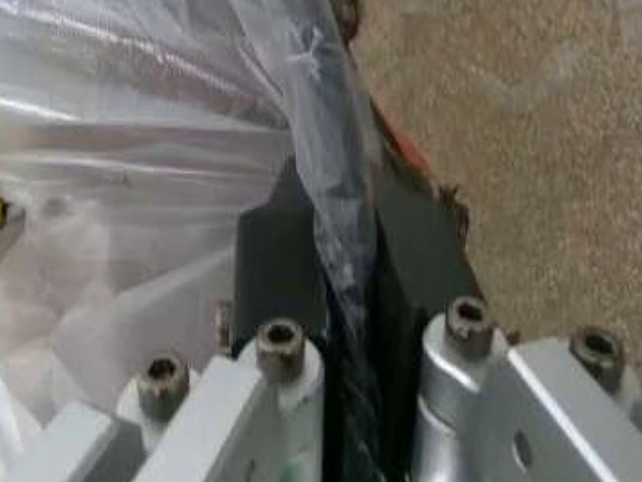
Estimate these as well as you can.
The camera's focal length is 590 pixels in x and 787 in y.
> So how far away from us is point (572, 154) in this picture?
38.6 centimetres.
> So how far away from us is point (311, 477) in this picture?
9.4 centimetres.
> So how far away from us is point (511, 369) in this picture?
8.3 centimetres.
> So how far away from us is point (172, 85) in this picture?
14.4 centimetres.
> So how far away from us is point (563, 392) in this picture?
7.8 centimetres.
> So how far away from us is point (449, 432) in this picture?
9.3 centimetres.
